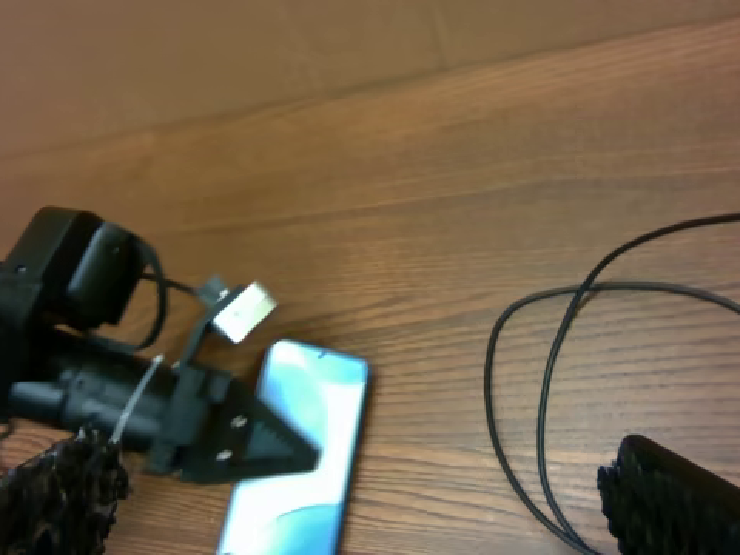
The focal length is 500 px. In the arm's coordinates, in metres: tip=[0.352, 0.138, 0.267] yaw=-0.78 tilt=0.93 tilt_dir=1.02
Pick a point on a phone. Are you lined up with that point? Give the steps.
Phone: pixel (282, 521)
Where the gripper would land if lowered straight down: (499, 509)
Offset right in the picture ≈ -0.134 m
Offset up in the picture ≈ -0.008 m
Picture right, in the arm's axes = (cos(yaw), sin(yaw)) = (cos(-0.78), sin(-0.78)) = (0.711, -0.703)
Picture up, in the arm's axes = (-sin(yaw), cos(yaw)) = (0.703, 0.711)
Move = offset right · picture right + offset up · picture up = -0.134 · (0.711, -0.703) + (-0.008) · (0.703, 0.711) = (-0.101, 0.089) m
Target = tip + move = (0.352, 0.138) + (-0.101, 0.089) = (0.251, 0.227) m
Distance to move = √((-0.101)² + 0.089²) = 0.135 m
Lined up (within 0.02 m)? 0.135 ≥ 0.02, so no
